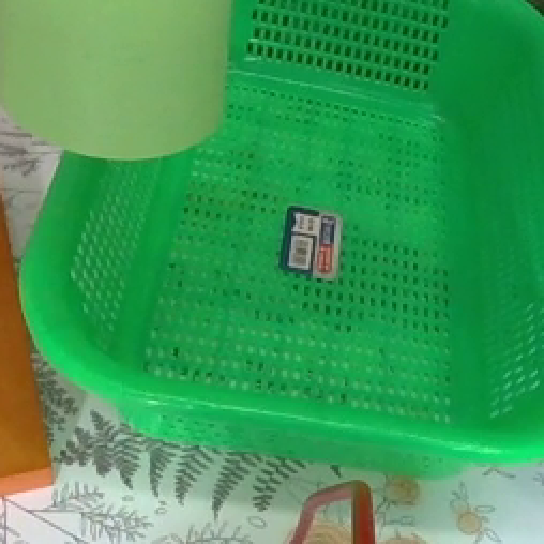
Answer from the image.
**Suppose the image is cut down the middle and the two halves trade places. Would the part of the green basket seen at (397, 91) then sit in the left-hand half?
Options: yes | no**
yes

**With 12 o'clock as straight ahead, which is closer to the direction of the green basket seen at (397, 91) for a viewer at the camera looking where it looks: 3 o'clock or 9 o'clock?
Options: 9 o'clock | 3 o'clock**
3 o'clock

